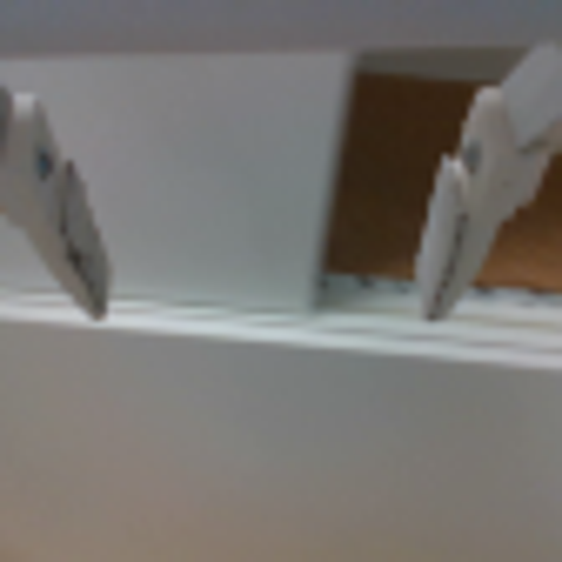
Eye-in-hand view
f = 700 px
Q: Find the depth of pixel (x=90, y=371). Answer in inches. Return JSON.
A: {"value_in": 14.5}
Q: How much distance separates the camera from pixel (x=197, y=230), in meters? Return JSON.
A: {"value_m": 0.323}
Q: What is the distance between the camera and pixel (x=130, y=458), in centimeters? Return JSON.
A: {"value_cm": 41.7}
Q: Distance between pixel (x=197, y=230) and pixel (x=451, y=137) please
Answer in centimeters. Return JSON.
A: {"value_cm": 24.0}
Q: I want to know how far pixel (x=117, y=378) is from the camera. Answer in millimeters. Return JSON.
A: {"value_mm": 369}
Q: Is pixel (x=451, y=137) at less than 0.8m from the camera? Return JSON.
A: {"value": true}
